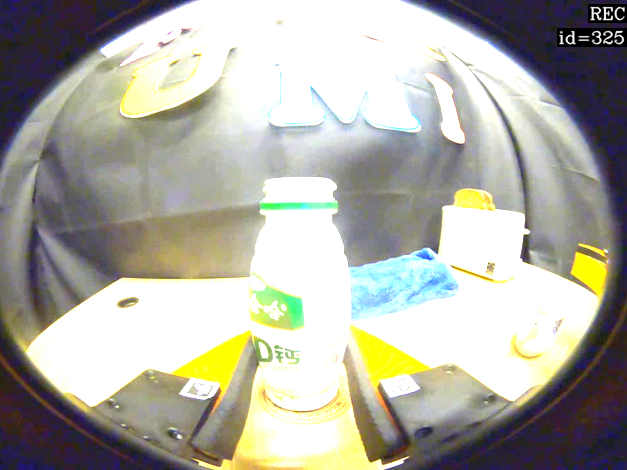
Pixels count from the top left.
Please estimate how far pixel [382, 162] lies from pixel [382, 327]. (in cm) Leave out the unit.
41.2
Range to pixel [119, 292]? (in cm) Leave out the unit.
30.5
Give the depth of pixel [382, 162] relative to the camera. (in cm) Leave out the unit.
46.6
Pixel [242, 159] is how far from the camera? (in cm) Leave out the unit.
39.8
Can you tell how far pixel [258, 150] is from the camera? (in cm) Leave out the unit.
40.1
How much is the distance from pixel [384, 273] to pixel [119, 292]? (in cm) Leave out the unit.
57.1
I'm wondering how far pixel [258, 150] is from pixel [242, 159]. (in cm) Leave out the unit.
3.9
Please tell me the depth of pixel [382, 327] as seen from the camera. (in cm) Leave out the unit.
24.6
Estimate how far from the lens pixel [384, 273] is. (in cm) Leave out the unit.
34.4
